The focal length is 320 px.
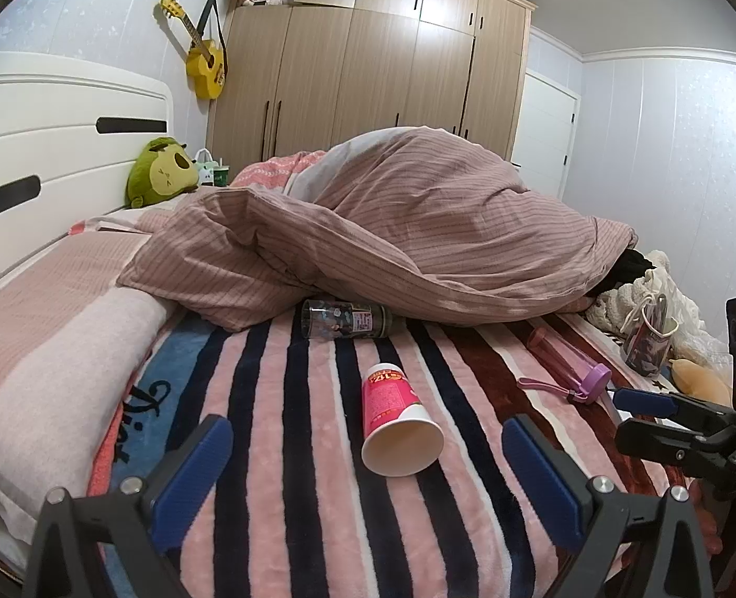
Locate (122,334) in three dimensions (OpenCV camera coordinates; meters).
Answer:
(-0.305, 0.038, 0.312)

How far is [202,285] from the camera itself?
44.4 cm

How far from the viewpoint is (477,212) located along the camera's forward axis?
569mm

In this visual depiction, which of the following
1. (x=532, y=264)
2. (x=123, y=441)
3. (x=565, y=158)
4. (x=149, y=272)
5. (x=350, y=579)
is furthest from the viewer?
(x=565, y=158)

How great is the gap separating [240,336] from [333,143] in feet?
6.076

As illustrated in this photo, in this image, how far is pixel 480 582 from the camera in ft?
0.642

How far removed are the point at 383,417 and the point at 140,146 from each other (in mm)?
1249

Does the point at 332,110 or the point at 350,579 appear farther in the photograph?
the point at 332,110

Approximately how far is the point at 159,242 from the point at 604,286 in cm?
104.6

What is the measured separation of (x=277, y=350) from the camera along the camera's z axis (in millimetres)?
464

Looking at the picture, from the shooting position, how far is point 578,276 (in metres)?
0.589

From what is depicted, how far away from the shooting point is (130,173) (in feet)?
2.735

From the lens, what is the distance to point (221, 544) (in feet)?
0.635

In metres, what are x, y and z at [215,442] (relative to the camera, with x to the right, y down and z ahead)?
(-0.053, 0.048, 0.093)

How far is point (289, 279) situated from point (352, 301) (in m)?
0.123

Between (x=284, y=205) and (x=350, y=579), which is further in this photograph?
(x=284, y=205)

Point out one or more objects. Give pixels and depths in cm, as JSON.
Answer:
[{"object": "dark printed tumbler", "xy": [348, 318], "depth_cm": 51.4}, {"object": "pink-and-white paper cup", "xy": [395, 419], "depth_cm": 27.9}, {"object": "rumpled striped duvet", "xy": [421, 219], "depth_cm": 58.7}, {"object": "striped blanket", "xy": [275, 518], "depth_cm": 22.9}]

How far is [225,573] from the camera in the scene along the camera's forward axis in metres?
0.171
